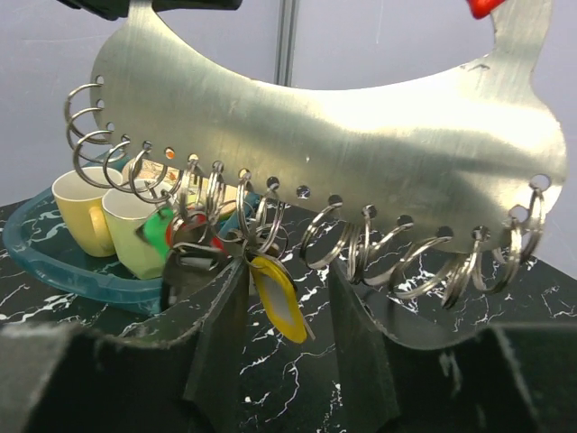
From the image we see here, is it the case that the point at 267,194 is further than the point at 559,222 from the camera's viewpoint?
No

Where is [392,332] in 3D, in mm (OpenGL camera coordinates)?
(21, -23, -74)

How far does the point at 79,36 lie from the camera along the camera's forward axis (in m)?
0.550

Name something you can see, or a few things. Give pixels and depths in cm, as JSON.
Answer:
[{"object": "yellow mug", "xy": [77, 212], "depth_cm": 41.5}, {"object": "pale green mug", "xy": [130, 233], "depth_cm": 39.2}]

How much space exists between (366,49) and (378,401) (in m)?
0.725

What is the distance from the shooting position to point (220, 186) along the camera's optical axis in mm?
118

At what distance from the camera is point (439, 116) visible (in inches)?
3.56

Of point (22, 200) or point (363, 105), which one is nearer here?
point (363, 105)

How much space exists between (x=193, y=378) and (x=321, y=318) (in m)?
0.391

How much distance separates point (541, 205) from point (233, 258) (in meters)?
0.100

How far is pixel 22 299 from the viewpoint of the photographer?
0.419 metres

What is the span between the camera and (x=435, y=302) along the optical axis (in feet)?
1.583

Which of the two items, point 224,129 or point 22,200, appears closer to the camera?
point 224,129

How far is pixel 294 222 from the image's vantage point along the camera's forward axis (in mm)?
589

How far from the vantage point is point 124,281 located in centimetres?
35.2

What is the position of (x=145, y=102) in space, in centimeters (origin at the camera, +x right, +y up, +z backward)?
(-4.9, 4.0, -11.8)

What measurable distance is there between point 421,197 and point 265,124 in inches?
1.98

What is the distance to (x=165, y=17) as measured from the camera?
618 millimetres
